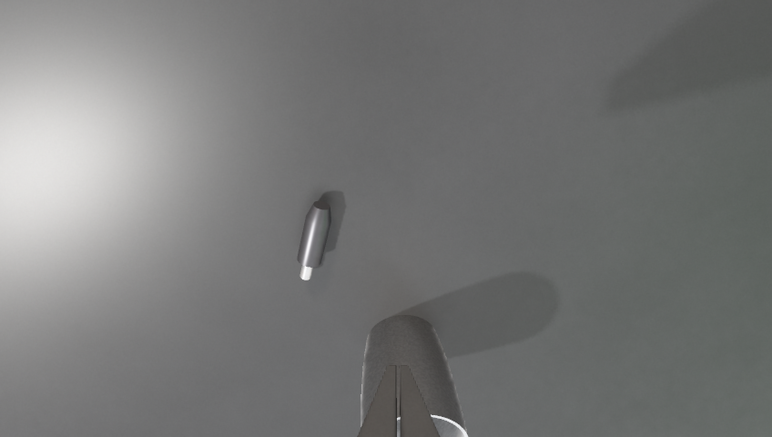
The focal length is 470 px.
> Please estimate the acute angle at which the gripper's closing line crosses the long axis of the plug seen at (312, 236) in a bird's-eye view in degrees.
74 degrees
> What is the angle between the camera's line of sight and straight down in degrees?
31 degrees
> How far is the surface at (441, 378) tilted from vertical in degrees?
2 degrees
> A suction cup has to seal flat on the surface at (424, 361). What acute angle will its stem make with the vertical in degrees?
87 degrees
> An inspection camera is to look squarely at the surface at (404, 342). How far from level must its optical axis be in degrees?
5 degrees
